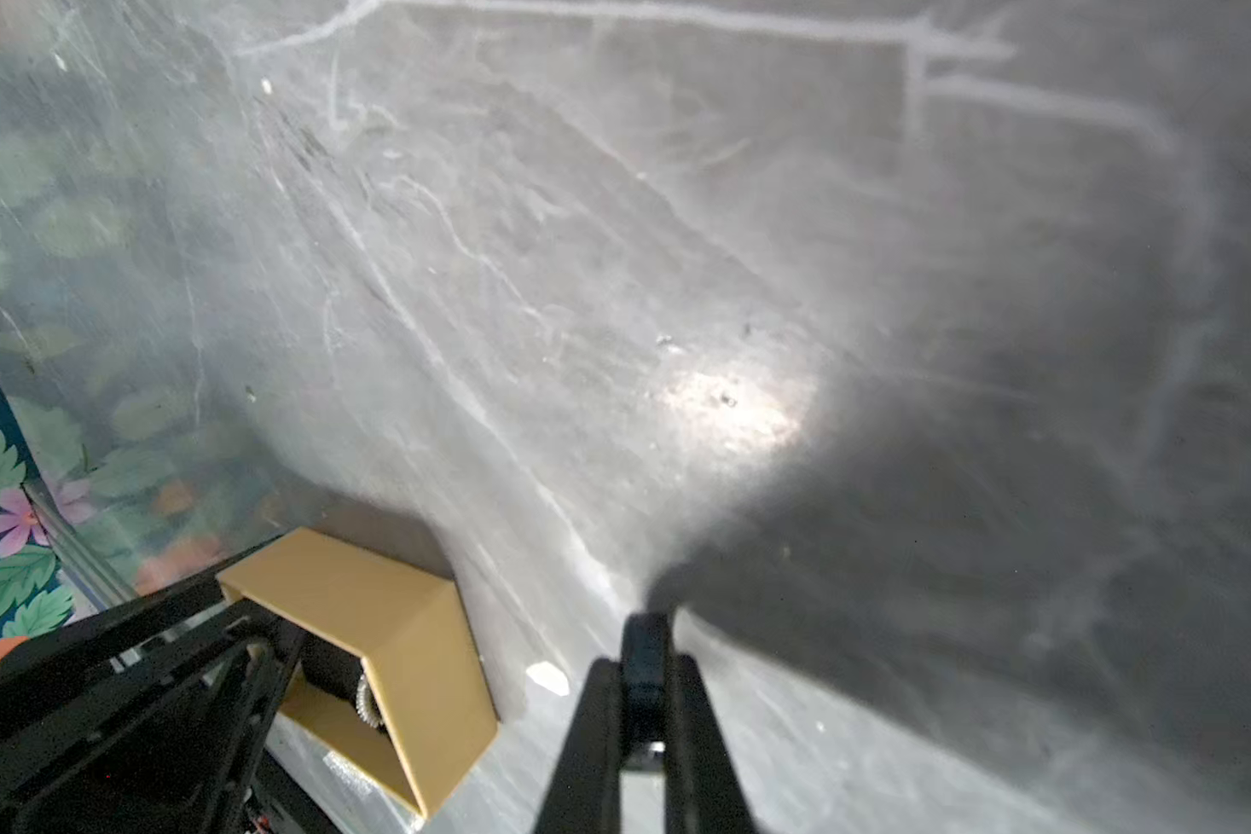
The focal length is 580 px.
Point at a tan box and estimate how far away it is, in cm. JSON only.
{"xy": [371, 604], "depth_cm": 14.5}
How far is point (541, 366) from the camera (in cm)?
10.3
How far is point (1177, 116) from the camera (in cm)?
5.1
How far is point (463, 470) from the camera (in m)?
0.128
